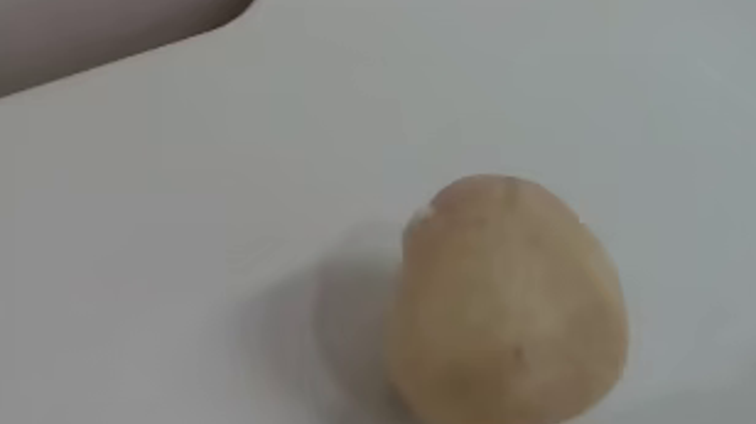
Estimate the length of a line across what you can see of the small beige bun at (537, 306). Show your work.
Physical span ≈ 5.4 cm
Edge pixels: (389, 306), (624, 306)
Apparent span = 624 − 389 = 235 px
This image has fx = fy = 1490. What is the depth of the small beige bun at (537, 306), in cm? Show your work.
Depth = focal length × physical span ÷ apparent span = 1490 × 5.4 ÷ 235 = 34.2 cm
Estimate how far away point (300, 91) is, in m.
0.434
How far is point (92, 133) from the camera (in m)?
0.398
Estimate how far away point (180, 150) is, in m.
0.403
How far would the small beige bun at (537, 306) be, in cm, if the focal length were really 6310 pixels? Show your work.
Depth = focal length × physical span ÷ apparent span = 6310 × 5.4 ÷ 235 = 145.0 cm
